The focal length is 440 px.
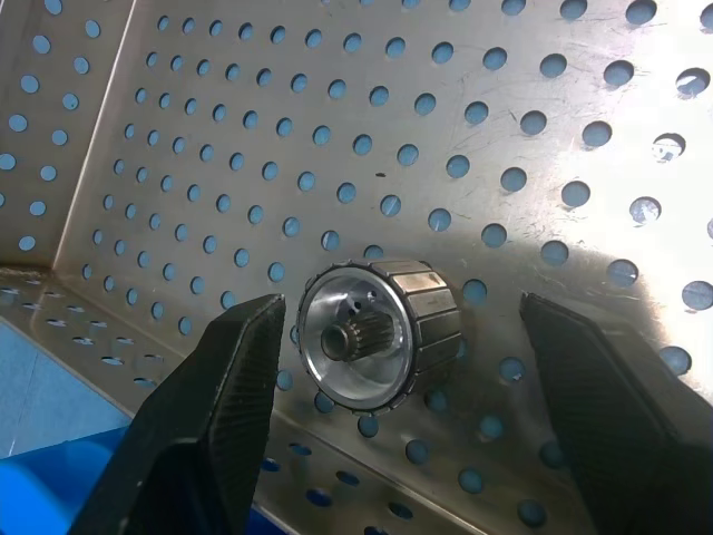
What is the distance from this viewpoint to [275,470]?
111 millimetres

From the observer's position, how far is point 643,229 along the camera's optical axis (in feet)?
0.317

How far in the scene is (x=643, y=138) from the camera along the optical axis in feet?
0.321

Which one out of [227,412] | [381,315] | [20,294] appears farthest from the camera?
[20,294]

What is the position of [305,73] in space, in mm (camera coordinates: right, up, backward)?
(-16, 65, -142)

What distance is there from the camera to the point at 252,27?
0.505 ft

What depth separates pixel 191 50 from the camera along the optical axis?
16.7 cm

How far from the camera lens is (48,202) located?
0.181 metres

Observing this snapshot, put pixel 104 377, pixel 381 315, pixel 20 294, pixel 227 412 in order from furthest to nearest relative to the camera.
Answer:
pixel 20 294 → pixel 104 377 → pixel 381 315 → pixel 227 412

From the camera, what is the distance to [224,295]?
15.0 cm

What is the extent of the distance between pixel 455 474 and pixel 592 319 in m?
0.056

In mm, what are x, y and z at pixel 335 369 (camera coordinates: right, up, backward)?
(-5, -25, -109)

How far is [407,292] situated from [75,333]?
12.3cm

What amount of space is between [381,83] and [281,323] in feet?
0.255

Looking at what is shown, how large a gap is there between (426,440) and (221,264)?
0.291ft

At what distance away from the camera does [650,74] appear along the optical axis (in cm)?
9.8

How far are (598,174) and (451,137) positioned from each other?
38 mm

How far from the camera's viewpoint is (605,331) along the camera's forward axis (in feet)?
0.248

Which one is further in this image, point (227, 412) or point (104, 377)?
point (104, 377)

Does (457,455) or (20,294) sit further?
(20,294)

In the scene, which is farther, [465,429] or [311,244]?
[311,244]

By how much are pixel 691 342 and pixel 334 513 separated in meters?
0.088

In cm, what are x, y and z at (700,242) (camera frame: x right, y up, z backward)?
(7.5, 0.6, -9.2)
